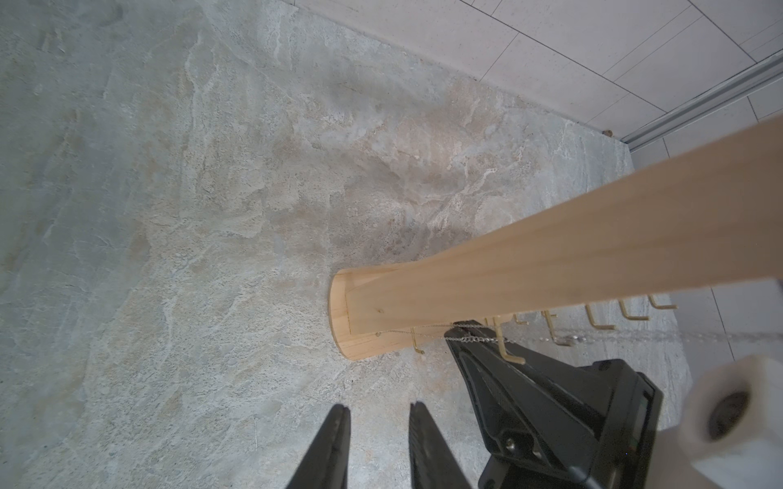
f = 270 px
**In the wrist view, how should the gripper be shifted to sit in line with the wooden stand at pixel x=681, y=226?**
Right by 0.066 metres / up by 0.066 metres.

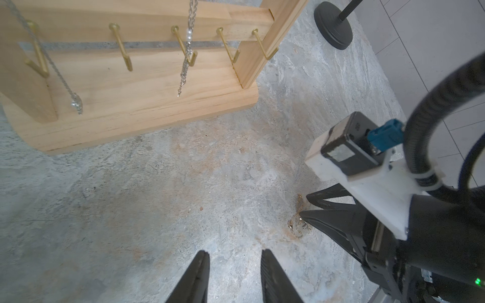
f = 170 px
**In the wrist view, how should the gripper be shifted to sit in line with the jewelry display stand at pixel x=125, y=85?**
Left by 0.112 metres / up by 0.072 metres.

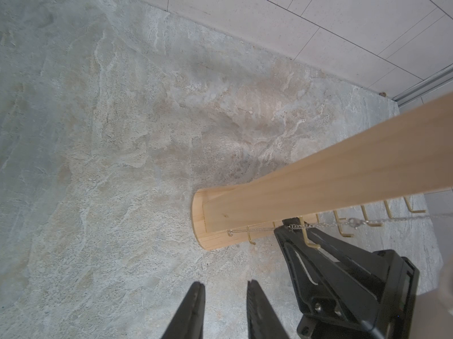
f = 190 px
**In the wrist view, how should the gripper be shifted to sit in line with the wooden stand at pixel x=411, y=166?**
Right by 0.065 metres / up by 0.061 metres.

